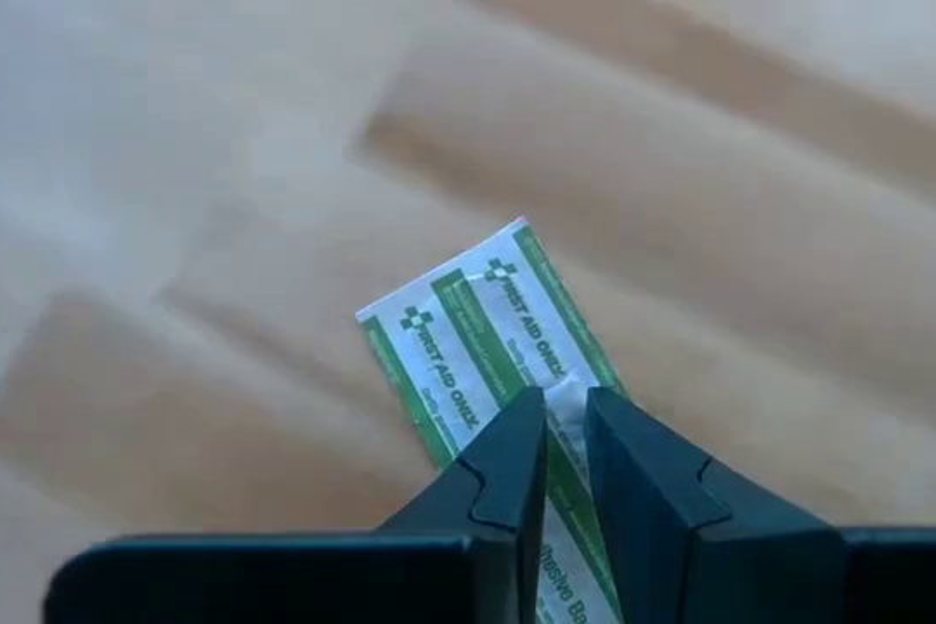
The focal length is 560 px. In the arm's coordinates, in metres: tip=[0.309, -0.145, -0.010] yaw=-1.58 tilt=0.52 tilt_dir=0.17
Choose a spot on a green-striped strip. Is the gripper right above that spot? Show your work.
Green-striped strip: at (552, 283)
Where the gripper would land: (574, 410)
Gap right in the picture ≈ -0.004 m
Gap up in the picture ≈ 0.026 m
Picture right, in the arm's axes = (cos(yaw), sin(yaw)) = (cos(-1.58), sin(-1.58)) = (-0.009, -1.000)
Picture up, in the arm's axes = (-sin(yaw), cos(yaw)) = (1.000, -0.009)
Move = gap right × picture right + gap up × picture up = -0.004 × (-0.009, -1.000) + 0.026 × (1.000, -0.009) = (0.026, 0.004) m
Target = tip + move = (0.309, -0.145) + (0.026, 0.004) = (0.335, -0.141) m
Length of the move = √(0.026² + 0.004²) = 0.026 m
Lined up (within 0.02 m)? 0.026 ≥ 0.02, so no
